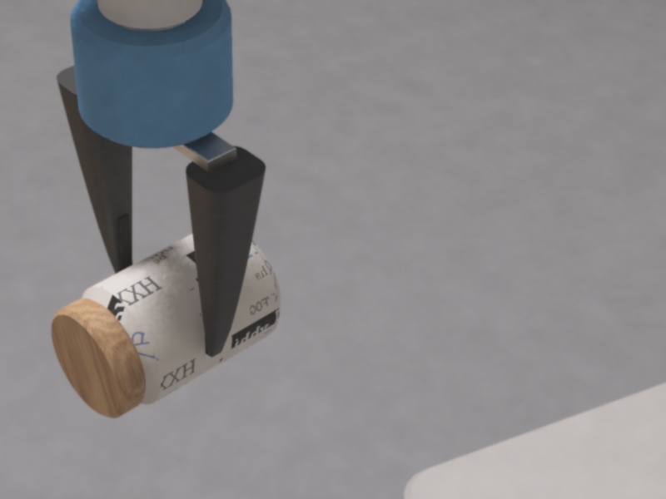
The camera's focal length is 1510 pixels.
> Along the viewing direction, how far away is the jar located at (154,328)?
0.68 m.
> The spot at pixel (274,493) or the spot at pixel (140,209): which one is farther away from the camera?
The spot at pixel (140,209).
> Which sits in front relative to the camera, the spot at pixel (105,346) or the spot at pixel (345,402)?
The spot at pixel (105,346).
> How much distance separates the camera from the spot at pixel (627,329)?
2.31 m.
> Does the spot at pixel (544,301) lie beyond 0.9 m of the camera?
Yes.
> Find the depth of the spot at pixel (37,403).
2.10 m.
